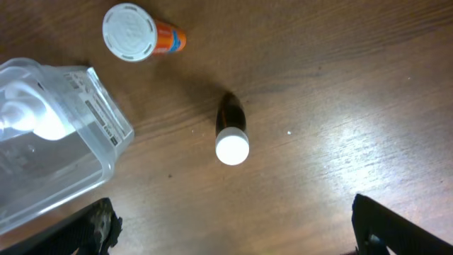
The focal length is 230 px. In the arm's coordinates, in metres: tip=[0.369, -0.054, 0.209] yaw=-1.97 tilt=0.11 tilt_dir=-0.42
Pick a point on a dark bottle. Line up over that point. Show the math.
Dark bottle: pixel (231, 139)
Where the gripper would land: (224, 120)
Gap right in the image: about 0.006 m
Gap up in the image: about -0.008 m
Image right, in the arm's axes = (cos(yaw), sin(yaw)) = (cos(-1.97), sin(-1.97)) = (-0.389, -0.921)
Image up, in the arm's axes = (-sin(yaw), cos(yaw)) = (0.921, -0.389)
Move = gap right * image right + gap up * image up = 0.006 * (-0.389, -0.921) + (-0.008) * (0.921, -0.389) = (-0.010, -0.002) m
Target = tip + move = (0.369, -0.054) + (-0.010, -0.002) = (0.359, -0.056) m
Length of the move = sqrt((-0.010)^2 + (-0.002)^2) = 0.010 m
Already lined up (within 0.02 m)? 0.010 < 0.02, so yes
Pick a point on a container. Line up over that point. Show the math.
Container: pixel (66, 131)
Where the gripper would land: (224, 120)
Gap right in the image: about -0.148 m
Gap up in the image: about -0.009 m
Image right, in the arm's axes = (cos(yaw), sin(yaw)) = (cos(-1.97), sin(-1.97)) = (-0.389, -0.921)
Image up, in the arm's axes = (-sin(yaw), cos(yaw)) = (0.921, -0.389)
Move = gap right * image right + gap up * image up = -0.148 * (-0.389, -0.921) + (-0.009) * (0.921, -0.389) = (0.049, 0.140) m
Target = tip + move = (0.369, -0.054) + (0.049, 0.140) = (0.418, 0.086) m
Length of the move = sqrt(0.049^2 + 0.140^2) = 0.148 m
Already lined up (within 0.02 m)? 0.148 >= 0.02, so no
